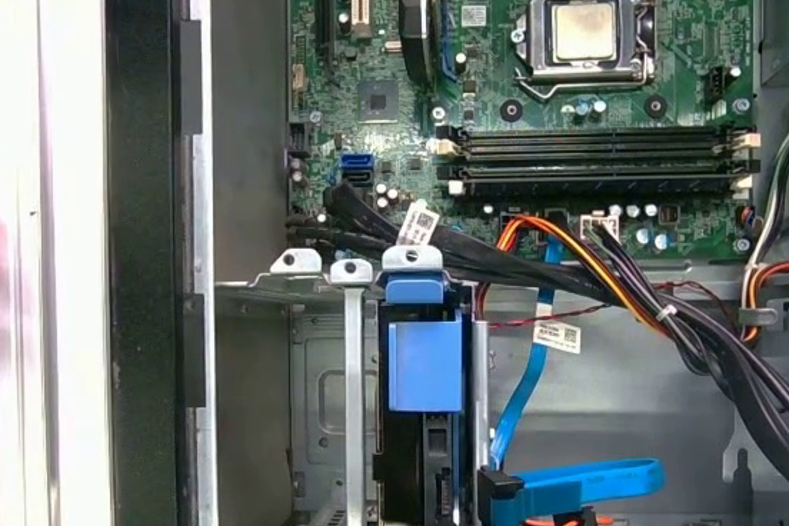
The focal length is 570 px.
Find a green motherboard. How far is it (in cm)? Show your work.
Position in the image: (702, 20)
Endpoints: (290, 122), (752, 122)
Apparent span = 752 - 290 = 462 px
Physical span ≈ 24.5 cm
Distance = focal length × physical span / apparent span = 570 × 24.5 / 462 = 30.2 cm
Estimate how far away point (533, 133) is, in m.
0.295
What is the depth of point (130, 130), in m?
0.153
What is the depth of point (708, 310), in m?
0.306
